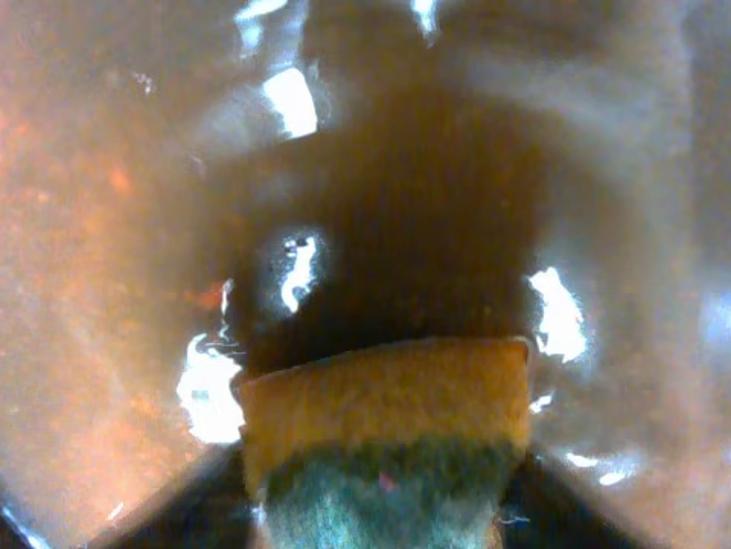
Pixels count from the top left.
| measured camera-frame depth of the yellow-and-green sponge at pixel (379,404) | 8.1 centimeters |
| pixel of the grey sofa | Not in this picture |
